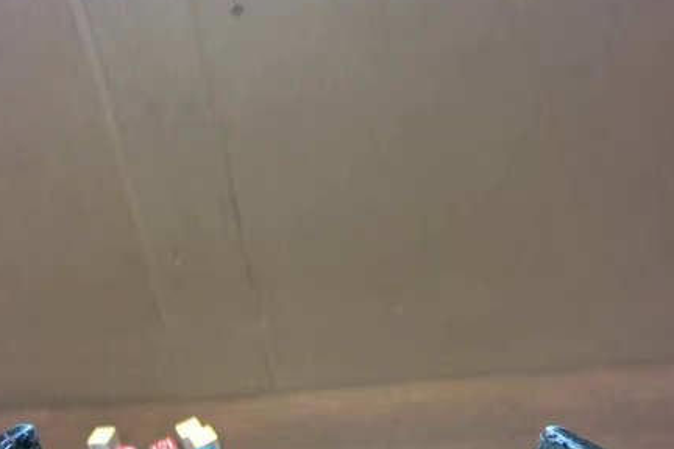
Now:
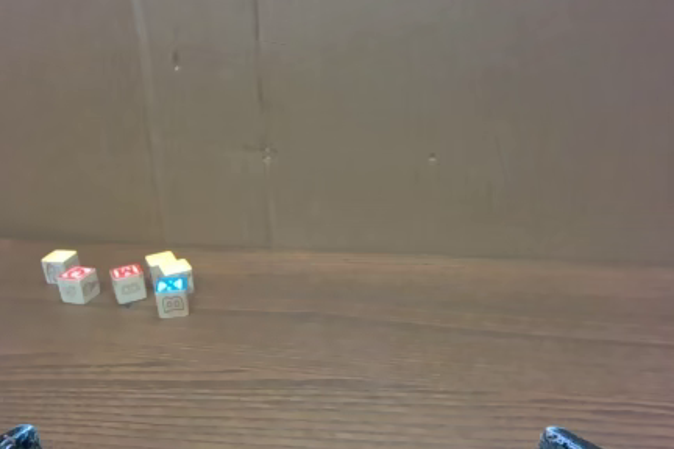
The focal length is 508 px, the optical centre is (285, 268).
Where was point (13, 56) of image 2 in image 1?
[35, 265]
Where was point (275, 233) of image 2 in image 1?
[278, 378]
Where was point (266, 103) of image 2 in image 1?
[255, 281]
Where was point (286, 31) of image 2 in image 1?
[264, 227]
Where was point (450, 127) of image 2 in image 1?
[409, 282]
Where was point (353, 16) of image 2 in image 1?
[316, 211]
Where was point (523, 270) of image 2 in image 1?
[489, 387]
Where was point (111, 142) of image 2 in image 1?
[128, 322]
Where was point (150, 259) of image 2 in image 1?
[180, 429]
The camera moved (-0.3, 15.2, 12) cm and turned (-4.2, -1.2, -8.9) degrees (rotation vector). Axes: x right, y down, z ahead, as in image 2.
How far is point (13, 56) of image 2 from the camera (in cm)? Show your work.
Same point in image 1: (35, 265)
Lens distortion: small
Corrected for the turn = (35, 265) rotated by (4.2, 1.2, 8.9) degrees = (53, 190)
Parallax in y = 190 - 56 = 134 px
Pixels from centre = 190 - 268 = -78 px
Depth = (focal length * move down - pixels from centre * move ahead) / parallax = (508 * 15.2 - (-78) * 12) / 134 = (7721.6 - (-936)) / 134 = 8657.6 / 134 = 64.6 cm
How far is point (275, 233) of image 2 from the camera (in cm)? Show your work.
Same point in image 1: (278, 378)
Lens distortion: small
Corrected for the turn = (278, 378) rotated by (4.2, 1.2, 8.9) degrees = (275, 338)
Parallax in y = 338 - 233 = 105 px
Pixels from centre = 338 - 268 = 70 px
Depth = (focal length * move down - pixels from centre * move ahead) / parallax = (508 * 15.2 - 70 * 12) / 105 = (7721.6 - 840) / 105 = 6881.6 / 105 = 65.5 cm
